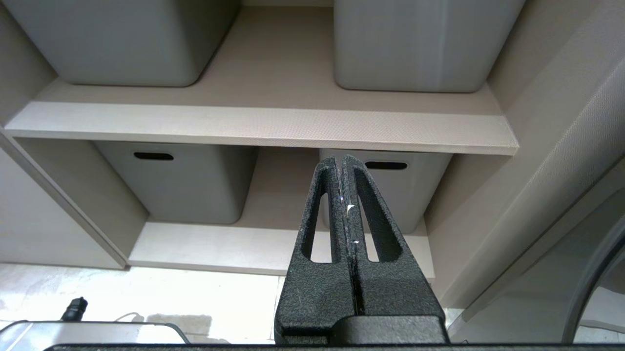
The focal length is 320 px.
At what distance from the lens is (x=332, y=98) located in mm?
479

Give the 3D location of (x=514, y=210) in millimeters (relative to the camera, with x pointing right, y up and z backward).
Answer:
(283, -48, -434)

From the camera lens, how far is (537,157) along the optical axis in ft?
1.237

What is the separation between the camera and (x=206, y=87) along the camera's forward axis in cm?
50.0

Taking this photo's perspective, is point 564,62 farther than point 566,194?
No

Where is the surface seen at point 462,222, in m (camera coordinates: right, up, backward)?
(0.281, -0.086, -0.584)

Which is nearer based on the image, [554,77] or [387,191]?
[554,77]

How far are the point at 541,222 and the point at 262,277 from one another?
570 millimetres

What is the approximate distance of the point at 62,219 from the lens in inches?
23.01

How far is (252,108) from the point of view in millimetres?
466

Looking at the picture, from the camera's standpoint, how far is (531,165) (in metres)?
0.387

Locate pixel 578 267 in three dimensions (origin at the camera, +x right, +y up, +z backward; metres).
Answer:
(0.269, -0.092, -0.313)

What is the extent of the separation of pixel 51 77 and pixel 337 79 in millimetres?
462

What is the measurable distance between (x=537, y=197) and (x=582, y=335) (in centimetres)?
16.5

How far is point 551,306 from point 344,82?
387mm

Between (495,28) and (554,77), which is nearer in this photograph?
(554,77)

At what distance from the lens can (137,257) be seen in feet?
2.439

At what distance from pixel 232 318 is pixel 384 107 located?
54.9 centimetres

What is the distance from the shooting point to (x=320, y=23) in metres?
0.651

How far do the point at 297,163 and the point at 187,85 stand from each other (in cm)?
48.1

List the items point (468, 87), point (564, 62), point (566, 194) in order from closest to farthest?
1. point (564, 62)
2. point (566, 194)
3. point (468, 87)

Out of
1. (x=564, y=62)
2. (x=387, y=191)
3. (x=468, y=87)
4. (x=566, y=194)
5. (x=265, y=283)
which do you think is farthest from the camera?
(x=265, y=283)

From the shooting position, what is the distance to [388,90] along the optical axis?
1.591ft
